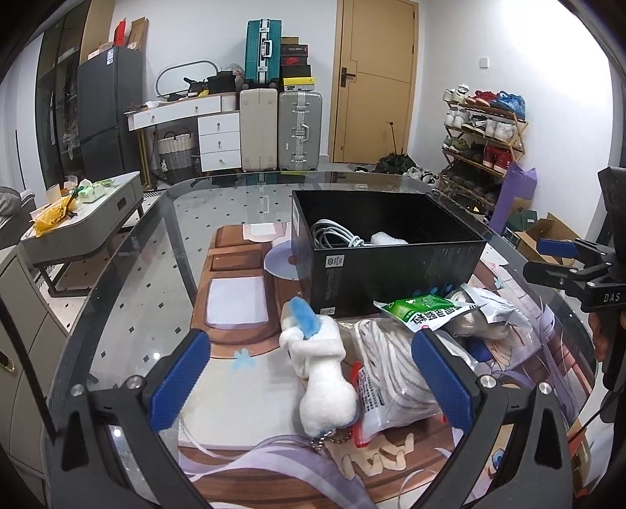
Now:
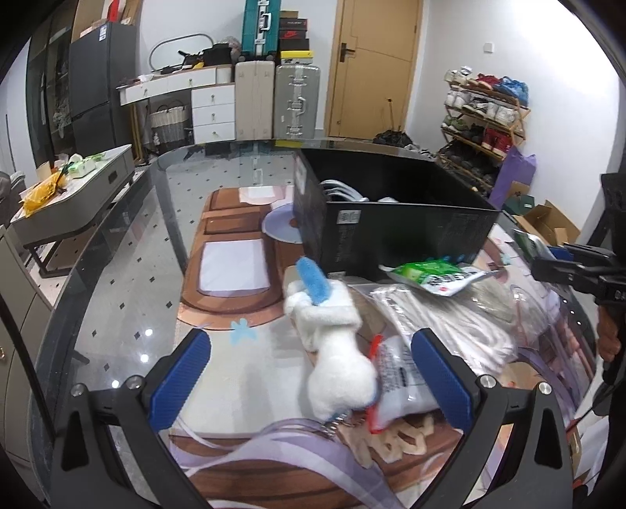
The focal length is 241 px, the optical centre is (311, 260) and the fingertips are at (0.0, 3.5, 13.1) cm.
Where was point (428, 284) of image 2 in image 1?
[412, 322]
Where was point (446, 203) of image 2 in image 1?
[435, 236]
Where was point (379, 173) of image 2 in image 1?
[371, 210]
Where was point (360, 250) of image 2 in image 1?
[348, 288]
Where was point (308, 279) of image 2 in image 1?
[299, 316]
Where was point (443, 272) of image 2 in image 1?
[428, 308]
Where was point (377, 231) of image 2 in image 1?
[365, 270]
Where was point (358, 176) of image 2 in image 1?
[351, 214]
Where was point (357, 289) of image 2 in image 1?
[345, 323]
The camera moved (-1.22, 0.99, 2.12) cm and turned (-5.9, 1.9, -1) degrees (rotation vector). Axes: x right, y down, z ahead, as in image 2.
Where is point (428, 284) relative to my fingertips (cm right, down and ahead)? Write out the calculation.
In image 1: (412, 322)
Lens distortion: too large to triangulate
Depth by eye ≈ 14.2 cm
Right of the camera ≈ 7.6 cm
Down from the camera ≈ 1.6 cm
From the fingertips = (right, down, depth) − fingertips = (7.6, 1.6, 14.2) − (0.0, 3.5, 13.1) = (7.6, -1.9, 1.1) cm
Between the fingers? no
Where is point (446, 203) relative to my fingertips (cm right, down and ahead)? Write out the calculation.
In image 1: (435, 236)
Lens distortion: too large to triangulate
Depth by eye ≈ 24.1 cm
Right of the camera ≈ 15.5 cm
Down from the camera ≈ -6.6 cm
From the fingertips = (right, down, depth) − fingertips = (15.5, -6.6, 24.1) − (0.0, 3.5, 13.1) = (15.5, -10.1, 11.0) cm
Between the fingers? no
